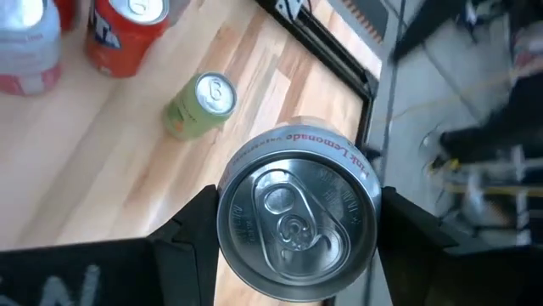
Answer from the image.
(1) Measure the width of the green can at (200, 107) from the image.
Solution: about 59 mm
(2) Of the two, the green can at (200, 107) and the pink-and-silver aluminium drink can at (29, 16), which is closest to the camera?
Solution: the pink-and-silver aluminium drink can
